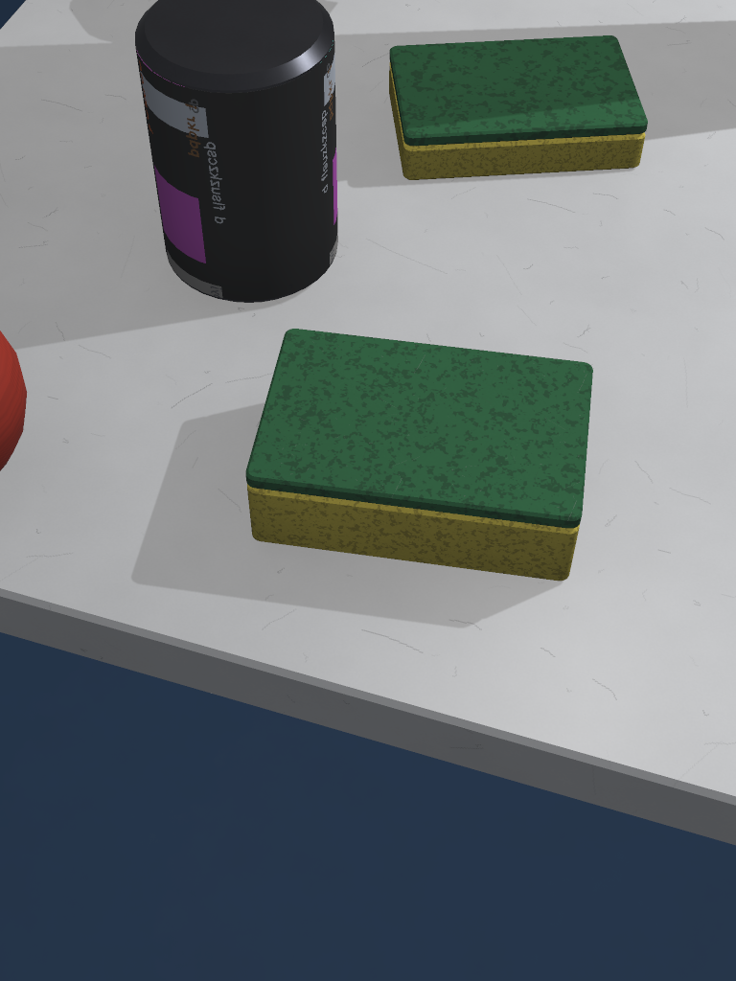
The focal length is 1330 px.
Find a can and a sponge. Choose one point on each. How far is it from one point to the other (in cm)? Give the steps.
Can: pixel (242, 142), depth ≈ 49.1 cm
Sponge: pixel (515, 107), depth ≈ 60.2 cm
Gap in the image plane ≈ 12.1 cm
Depth gap = 60.2 − 49.1 = 11.1 cm
Distance = √(gap in the image plane² + depth gap²) = √(12.1² + 11.1²) = 16.4 cm
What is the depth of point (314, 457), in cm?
45.7
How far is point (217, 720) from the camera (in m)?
1.46
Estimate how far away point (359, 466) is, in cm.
45.4
